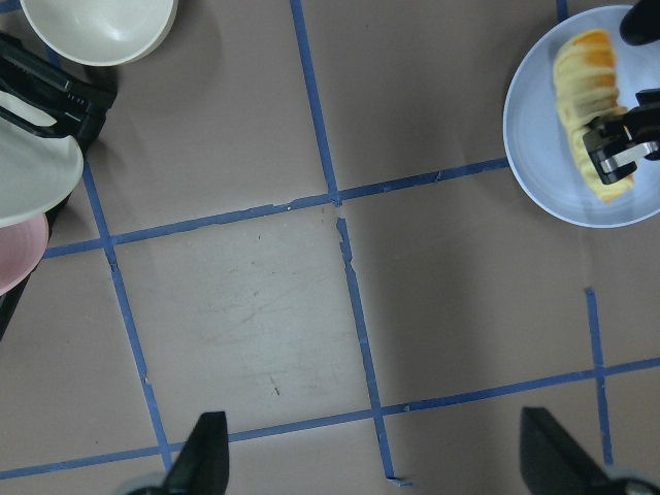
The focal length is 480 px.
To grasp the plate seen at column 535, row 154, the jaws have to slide right.
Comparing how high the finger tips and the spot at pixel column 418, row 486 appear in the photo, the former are higher.
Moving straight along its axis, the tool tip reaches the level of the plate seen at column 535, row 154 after 323 millimetres.
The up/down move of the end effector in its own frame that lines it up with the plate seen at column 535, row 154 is 115 millimetres up.
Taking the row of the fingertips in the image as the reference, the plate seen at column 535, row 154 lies above it.
